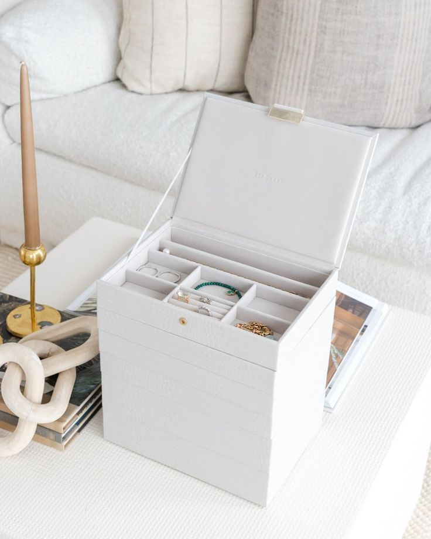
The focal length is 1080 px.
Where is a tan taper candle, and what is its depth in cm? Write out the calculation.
Pixel: (28, 166)
Opposite edges: (23, 64), (32, 248)
Size in the image = √((32 − 23)² + (248 − 64)²) = 184 px
Physical size ≈ 24.8 cm
Distance from the camera = focal length × physical size / size in the image = 1080 × 24.8 / 184 = 145.6 cm
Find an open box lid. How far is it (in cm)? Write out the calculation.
Pixel: (274, 180)
Opposite edges: (188, 159), (357, 201)
Size in the image = √((357 − 188)² + (201 − 159)²) = 174 px
Physical size ≈ 22.0 cm
Distance from the camera = focal length × physical size / size in the image = 1080 × 22.0 / 174 = 136.6 cm
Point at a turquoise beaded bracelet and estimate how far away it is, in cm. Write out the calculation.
Pixel: (221, 284)
Opposite edges: (195, 286), (240, 292)
Size in the image = √((240 − 195)² + (292 − 286)²) = 45 px
Physical size ≈ 5.8 cm
Distance from the camera = focal length × physical size / size in the image = 1080 × 5.8 / 45 = 139.2 cm
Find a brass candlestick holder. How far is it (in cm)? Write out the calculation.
Pixel: (31, 310)
Opposite edges: (29, 333), (41, 243)
Size in the image = √((41 − 29)² + (333 − 243)²) = 91 px
Physical size ≈ 12.8 cm
Distance from the camera = focal length × physical size / size in the image = 1080 × 12.8 / 91 = 151.9 cm
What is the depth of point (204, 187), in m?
1.41
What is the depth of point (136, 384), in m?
1.30
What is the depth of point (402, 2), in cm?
207.3
